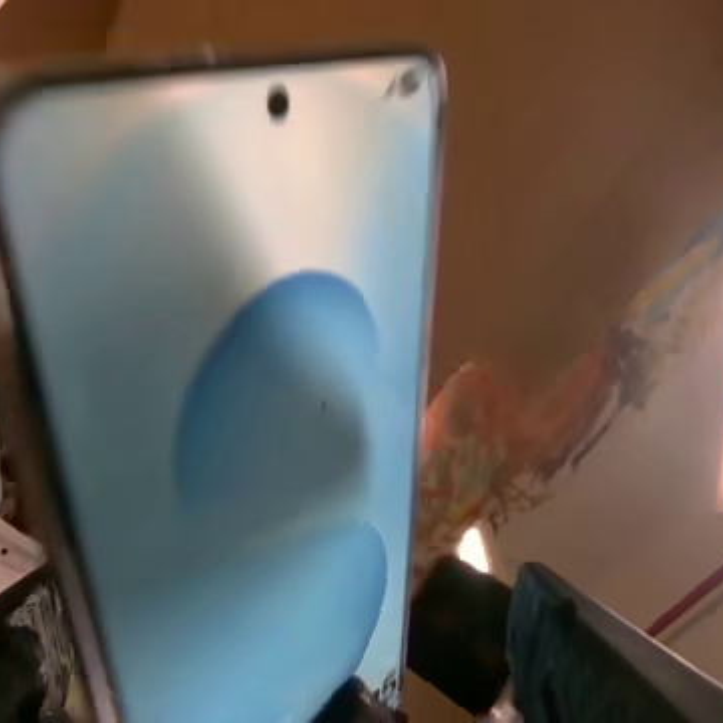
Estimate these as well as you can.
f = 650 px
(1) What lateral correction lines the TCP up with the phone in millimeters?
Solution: left: 12
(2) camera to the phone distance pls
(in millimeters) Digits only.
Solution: 82
